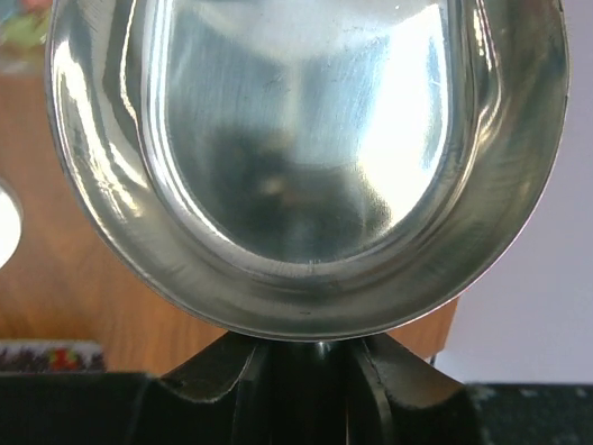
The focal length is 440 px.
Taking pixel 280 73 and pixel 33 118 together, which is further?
pixel 33 118

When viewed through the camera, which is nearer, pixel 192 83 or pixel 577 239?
pixel 192 83

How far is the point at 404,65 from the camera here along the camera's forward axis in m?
0.111

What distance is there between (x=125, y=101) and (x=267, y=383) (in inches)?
2.93

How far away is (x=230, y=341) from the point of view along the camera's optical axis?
0.319 ft

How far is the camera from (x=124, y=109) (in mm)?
107

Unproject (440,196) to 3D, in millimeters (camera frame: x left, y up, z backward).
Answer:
(-37, 7, -112)

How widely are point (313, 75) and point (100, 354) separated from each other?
0.352 m

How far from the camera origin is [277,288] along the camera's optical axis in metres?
0.105

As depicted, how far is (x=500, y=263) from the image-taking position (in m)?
0.632

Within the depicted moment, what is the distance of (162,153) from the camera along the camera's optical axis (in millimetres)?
110

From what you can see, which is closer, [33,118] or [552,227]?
[33,118]

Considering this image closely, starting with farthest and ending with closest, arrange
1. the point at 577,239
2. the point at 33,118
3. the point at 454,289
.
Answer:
the point at 577,239, the point at 33,118, the point at 454,289

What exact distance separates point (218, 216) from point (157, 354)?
36.4 cm

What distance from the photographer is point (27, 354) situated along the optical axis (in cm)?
34.3

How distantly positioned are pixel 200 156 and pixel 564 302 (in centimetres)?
58.9

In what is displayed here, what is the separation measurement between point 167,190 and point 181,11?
4.3cm

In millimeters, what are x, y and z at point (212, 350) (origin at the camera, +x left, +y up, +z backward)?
(18, -27, -92)

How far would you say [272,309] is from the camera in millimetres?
100

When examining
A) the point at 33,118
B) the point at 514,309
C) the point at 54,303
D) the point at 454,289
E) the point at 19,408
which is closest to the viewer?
the point at 19,408

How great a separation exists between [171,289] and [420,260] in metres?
0.059

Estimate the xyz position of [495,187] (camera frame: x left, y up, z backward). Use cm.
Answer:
(-4.9, 0.9, -10.7)

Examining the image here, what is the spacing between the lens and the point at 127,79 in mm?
107
